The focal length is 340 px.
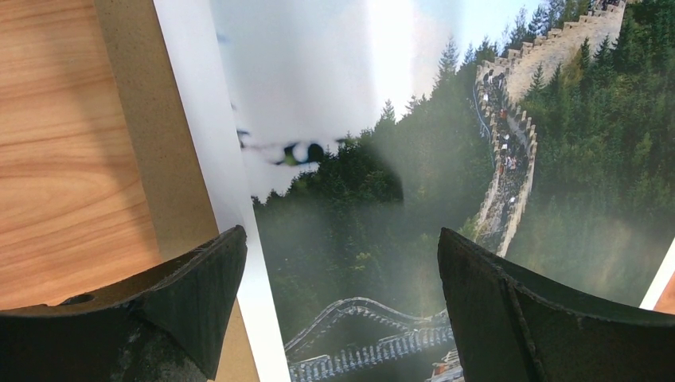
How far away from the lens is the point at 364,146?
5.80 inches

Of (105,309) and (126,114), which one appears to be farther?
(126,114)

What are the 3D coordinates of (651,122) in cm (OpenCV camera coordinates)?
(16.2, -3.8, 17.9)

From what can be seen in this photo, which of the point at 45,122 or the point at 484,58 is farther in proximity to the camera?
the point at 484,58

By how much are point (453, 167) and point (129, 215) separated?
0.143 metres

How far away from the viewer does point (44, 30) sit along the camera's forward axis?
0.347ft

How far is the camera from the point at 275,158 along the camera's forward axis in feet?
0.460

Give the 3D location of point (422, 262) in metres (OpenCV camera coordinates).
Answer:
(0.042, 0.037, 0.186)

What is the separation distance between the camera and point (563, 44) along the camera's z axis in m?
0.147

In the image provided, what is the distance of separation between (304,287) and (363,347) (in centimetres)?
6.3

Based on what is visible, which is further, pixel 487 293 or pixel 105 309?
pixel 487 293

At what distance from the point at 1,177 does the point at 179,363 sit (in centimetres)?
10.0

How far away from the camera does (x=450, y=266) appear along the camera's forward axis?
5.14 inches

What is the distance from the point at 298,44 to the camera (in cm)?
12.3

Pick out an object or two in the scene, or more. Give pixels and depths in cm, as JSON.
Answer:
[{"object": "brown board", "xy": [139, 119], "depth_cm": 12.3}]

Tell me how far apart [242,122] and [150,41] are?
0.128 feet

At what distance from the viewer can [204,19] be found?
113 mm

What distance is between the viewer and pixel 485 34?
0.137 m
